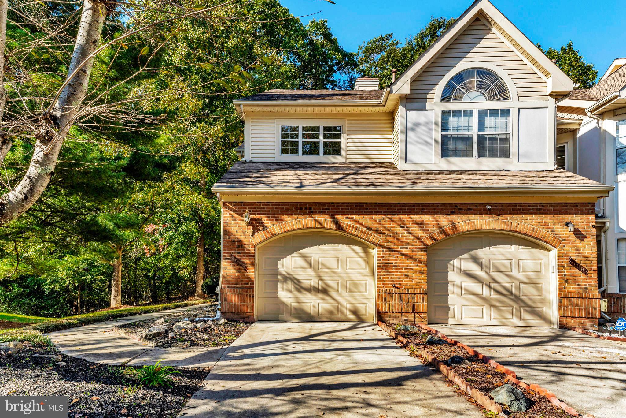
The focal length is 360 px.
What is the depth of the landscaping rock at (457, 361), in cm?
579.3
